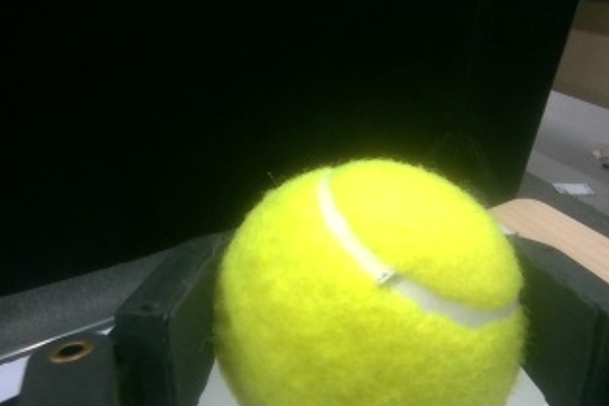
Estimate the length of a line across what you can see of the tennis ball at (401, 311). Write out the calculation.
Real size ≈ 6.0 cm
Edge pixels: (217, 311), (522, 311)
Size in the image = 522 - 217 = 305 px
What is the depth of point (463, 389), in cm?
7.4
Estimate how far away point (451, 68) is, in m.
1.23
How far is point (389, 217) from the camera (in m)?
0.07
